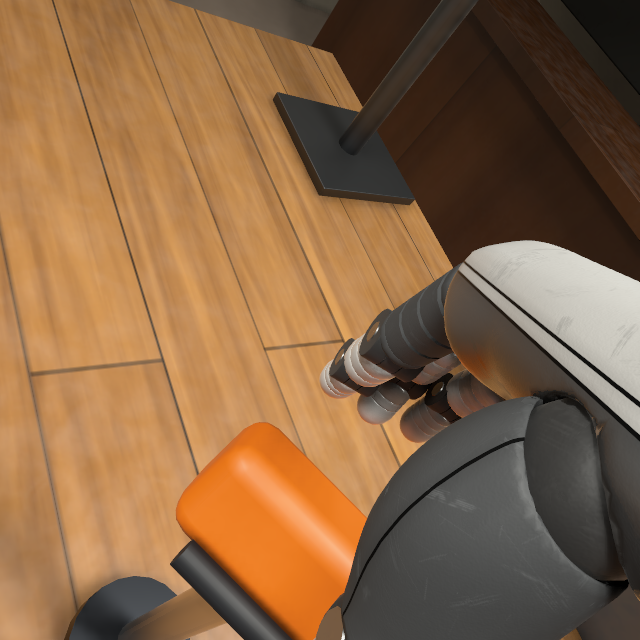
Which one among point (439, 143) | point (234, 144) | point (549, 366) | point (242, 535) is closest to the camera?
point (549, 366)

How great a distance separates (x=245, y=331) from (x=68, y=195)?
10.91 inches

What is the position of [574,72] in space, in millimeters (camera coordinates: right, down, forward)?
(911, -886, 2029)

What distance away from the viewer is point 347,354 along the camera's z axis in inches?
9.85

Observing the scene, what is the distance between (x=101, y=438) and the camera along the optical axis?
1.860 feet

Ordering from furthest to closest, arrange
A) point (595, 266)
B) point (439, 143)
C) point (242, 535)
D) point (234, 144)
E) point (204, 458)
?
point (439, 143)
point (234, 144)
point (204, 458)
point (242, 535)
point (595, 266)

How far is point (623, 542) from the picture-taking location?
3.30 inches

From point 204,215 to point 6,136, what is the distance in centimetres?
26.1

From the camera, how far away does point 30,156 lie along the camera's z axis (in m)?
0.707

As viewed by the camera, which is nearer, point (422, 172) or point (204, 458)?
point (204, 458)

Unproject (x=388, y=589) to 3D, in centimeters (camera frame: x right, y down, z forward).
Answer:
(1.3, 5.2, 10.9)

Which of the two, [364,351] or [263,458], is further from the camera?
[263,458]

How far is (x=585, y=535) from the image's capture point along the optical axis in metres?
0.090

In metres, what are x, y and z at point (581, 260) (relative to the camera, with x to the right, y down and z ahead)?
(0.062, -0.014, 0.135)

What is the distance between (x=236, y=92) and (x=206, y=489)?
2.988ft

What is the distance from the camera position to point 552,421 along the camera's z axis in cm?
9.9

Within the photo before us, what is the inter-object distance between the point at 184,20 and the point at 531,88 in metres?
1.202

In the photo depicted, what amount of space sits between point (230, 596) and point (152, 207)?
1.982 feet

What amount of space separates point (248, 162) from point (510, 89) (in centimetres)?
137.7

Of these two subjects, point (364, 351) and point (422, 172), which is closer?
point (364, 351)

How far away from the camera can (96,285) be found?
0.658 meters

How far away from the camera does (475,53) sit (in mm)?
2045

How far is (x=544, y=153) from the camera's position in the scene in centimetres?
186.7
